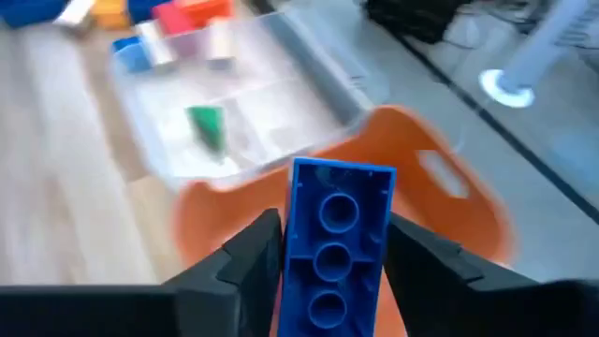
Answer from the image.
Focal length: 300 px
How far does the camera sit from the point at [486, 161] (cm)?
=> 149.7
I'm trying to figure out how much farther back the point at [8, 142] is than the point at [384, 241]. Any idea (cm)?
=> 18.1
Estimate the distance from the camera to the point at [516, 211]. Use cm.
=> 136.7
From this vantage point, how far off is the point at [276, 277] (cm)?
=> 9.3
